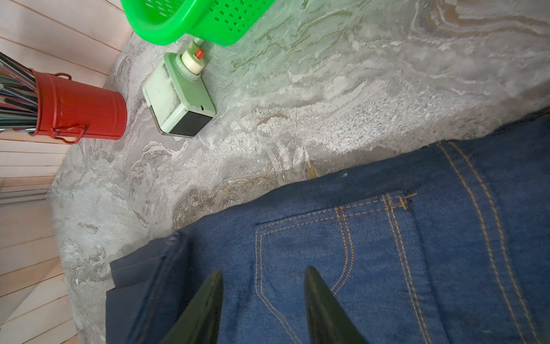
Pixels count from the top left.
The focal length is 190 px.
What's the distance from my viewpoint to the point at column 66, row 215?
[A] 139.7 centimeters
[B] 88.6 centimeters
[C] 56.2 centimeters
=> [C] 56.2 centimeters
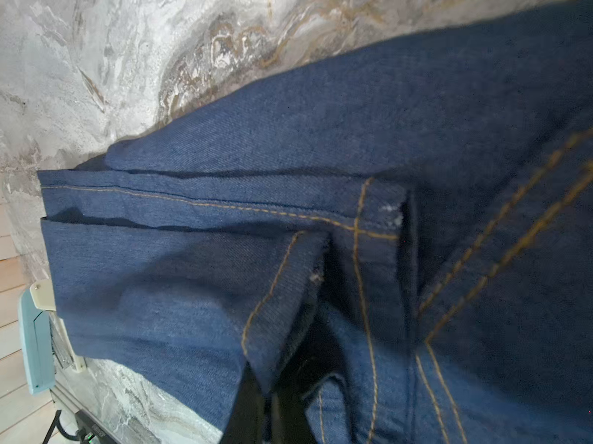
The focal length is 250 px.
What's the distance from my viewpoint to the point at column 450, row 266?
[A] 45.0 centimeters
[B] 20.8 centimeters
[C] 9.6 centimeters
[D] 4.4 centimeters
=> [C] 9.6 centimeters
